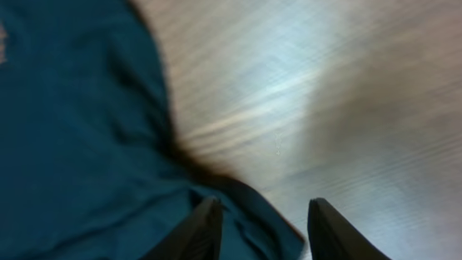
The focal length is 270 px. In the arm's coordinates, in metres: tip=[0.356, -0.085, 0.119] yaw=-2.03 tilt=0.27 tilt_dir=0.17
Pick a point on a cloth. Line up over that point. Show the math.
Cloth: at (101, 191)
Spot straight below the gripper: (290, 122)
Offset right in the image ≈ -0.192 m
Offset up in the image ≈ -0.081 m
Image right, in the arm's axes = (cos(yaw), sin(yaw)) = (cos(-2.03), sin(-2.03)) = (-0.443, -0.896)
Image up, in the arm's axes = (-sin(yaw), cos(yaw)) = (0.896, -0.443)
Move = offset right * image right + offset up * image up = -0.192 * (-0.443, -0.896) + (-0.081) * (0.896, -0.443) = (0.012, 0.208) m
New position = tip + move = (0.356, -0.085) + (0.012, 0.208) = (0.368, 0.123) m
Distance to move = sqrt(0.012^2 + 0.208^2) = 0.208 m
Lined up before moving (within 0.02 m)? 0.208 >= 0.02, so no
